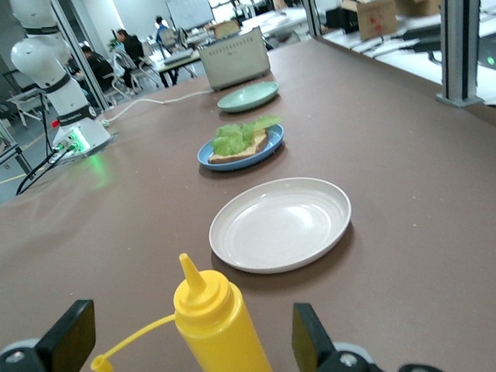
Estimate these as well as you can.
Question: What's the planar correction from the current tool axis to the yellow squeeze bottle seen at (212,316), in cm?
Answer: 0.7 cm to the right, 2.3 cm down

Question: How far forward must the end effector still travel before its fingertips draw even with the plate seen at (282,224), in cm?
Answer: Roughly 32.1 cm

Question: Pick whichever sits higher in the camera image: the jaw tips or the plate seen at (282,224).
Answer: The plate seen at (282,224)

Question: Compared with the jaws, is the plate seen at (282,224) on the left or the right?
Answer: Right

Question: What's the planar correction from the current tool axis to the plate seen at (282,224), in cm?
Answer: 10.4 cm to the right, 3.3 cm down

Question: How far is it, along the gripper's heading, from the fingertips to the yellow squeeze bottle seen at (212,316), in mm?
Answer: Roughly 37 mm

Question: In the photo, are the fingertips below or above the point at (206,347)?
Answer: Above

